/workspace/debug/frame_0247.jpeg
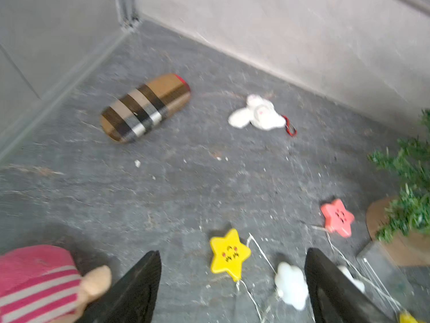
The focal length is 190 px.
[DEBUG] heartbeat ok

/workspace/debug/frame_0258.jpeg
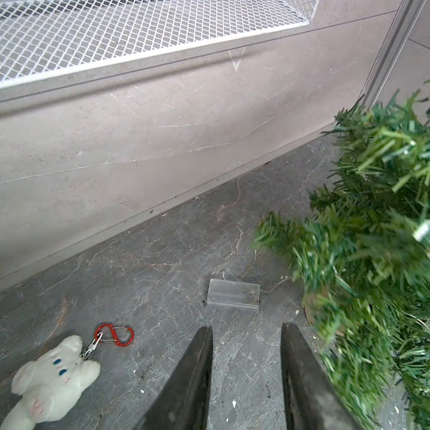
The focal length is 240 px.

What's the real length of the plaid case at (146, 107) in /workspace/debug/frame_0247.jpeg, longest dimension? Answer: ~15.6 centimeters
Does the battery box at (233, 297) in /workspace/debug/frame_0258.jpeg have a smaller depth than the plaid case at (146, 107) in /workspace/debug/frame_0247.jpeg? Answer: no
